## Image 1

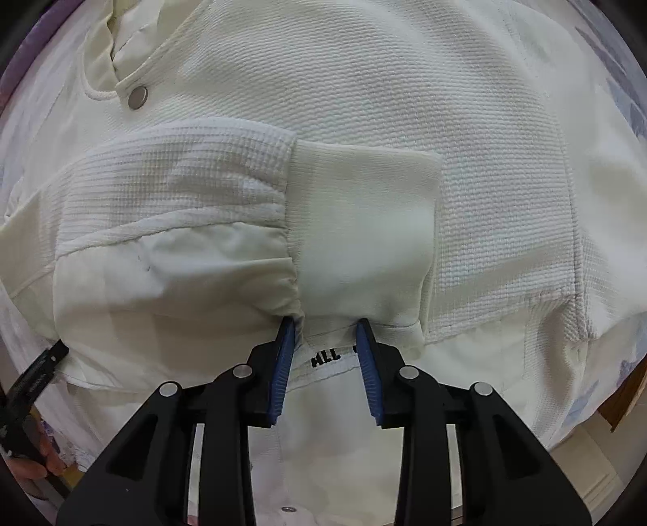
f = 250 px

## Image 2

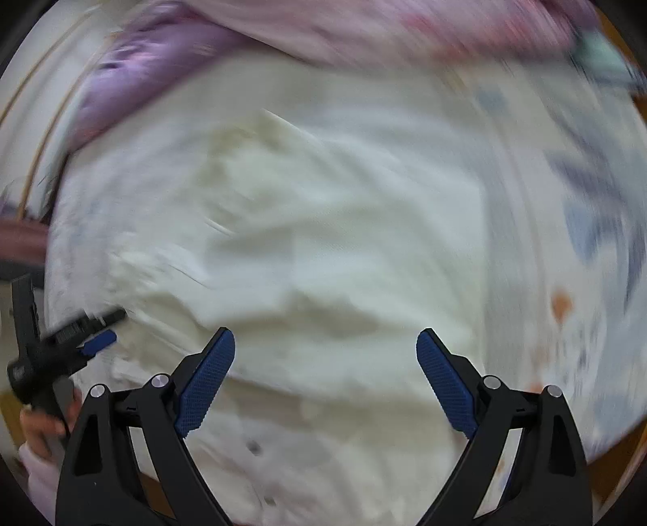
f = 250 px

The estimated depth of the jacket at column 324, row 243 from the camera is 11 in.
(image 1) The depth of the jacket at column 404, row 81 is 4 in.
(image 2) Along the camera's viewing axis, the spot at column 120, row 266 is 13 in out.
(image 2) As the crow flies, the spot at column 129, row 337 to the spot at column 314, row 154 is 16 in.
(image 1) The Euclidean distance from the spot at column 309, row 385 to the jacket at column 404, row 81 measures 7 in.
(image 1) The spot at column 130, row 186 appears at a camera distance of 4 in.
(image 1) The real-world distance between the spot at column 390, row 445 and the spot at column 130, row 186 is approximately 9 in.
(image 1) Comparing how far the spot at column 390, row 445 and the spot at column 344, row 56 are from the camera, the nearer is the spot at column 344, row 56.
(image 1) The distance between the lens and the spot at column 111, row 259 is 4 in.
